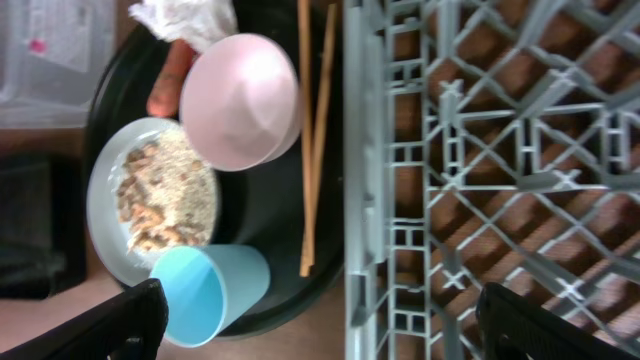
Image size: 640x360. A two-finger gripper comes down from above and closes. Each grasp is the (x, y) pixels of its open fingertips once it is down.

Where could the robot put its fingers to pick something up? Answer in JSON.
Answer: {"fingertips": [[424, 108], [477, 106]]}

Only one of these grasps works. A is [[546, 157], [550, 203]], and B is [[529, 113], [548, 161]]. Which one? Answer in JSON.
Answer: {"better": "A", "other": "finger_hits_object"}

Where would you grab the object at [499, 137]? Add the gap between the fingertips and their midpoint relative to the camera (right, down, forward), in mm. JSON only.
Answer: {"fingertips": [[535, 207], [537, 153]], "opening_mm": 32, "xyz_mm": [131, 1, 192]}

